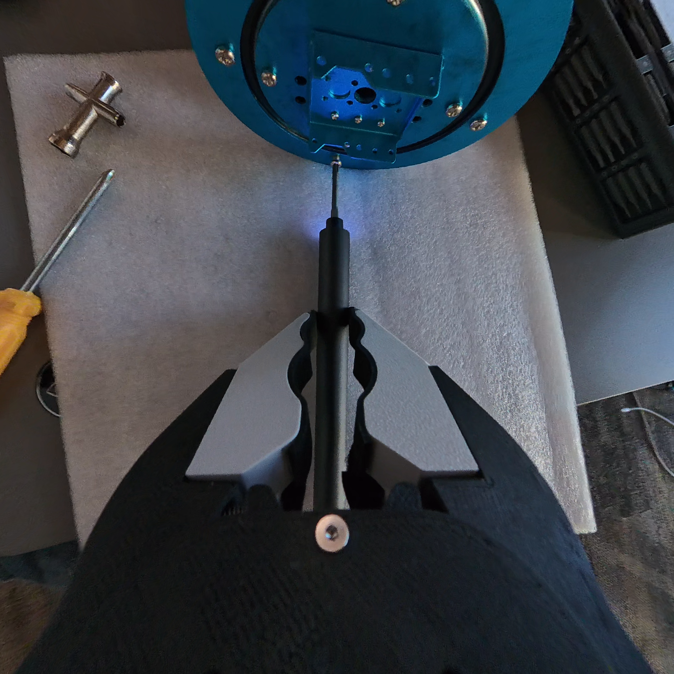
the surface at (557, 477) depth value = 17.1 cm
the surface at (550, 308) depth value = 17.6 cm
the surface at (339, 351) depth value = 14.1 cm
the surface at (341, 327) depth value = 14.2 cm
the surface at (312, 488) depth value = 15.4 cm
